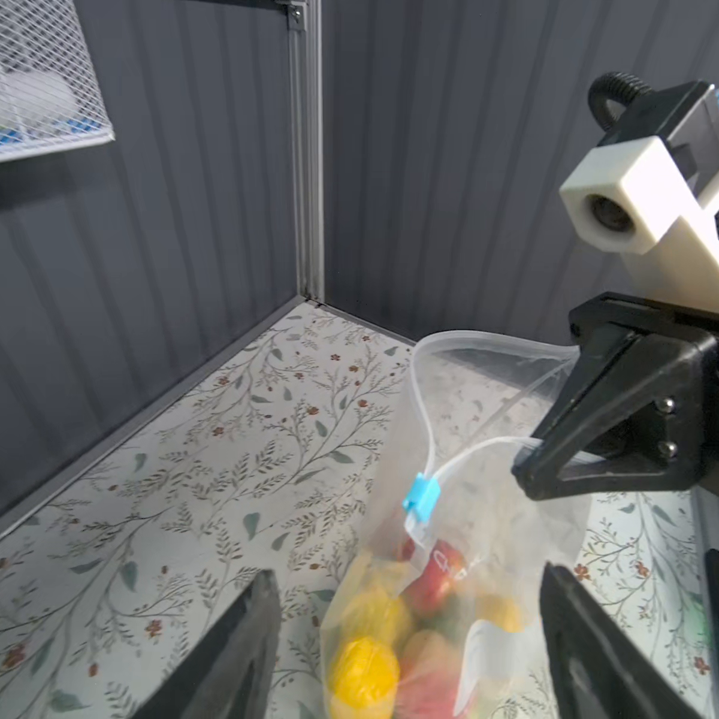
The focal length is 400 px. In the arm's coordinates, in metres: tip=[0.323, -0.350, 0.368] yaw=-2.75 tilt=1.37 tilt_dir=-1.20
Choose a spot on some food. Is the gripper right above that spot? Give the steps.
Food: pixel (363, 673)
Spot straight below the gripper: below the picture
Gap right in the picture: about -0.006 m
Gap up in the picture: about 0.053 m
Picture right, in the arm's axes = (cos(yaw), sin(yaw)) = (cos(-2.75), sin(-2.75)) = (-0.924, -0.382)
Picture up, in the arm's axes = (-sin(yaw), cos(yaw)) = (0.382, -0.924)
Move = gap right * picture right + gap up * picture up = -0.006 * (-0.924, -0.382) + 0.053 * (0.382, -0.924) = (0.026, -0.047) m
New position = tip + move = (0.323, -0.350) + (0.026, -0.047) = (0.349, -0.397) m
Length of the move = sqrt(0.026^2 + (-0.047)^2) = 0.054 m
Lined up (within 0.02 m)? 0.054 >= 0.02, so no
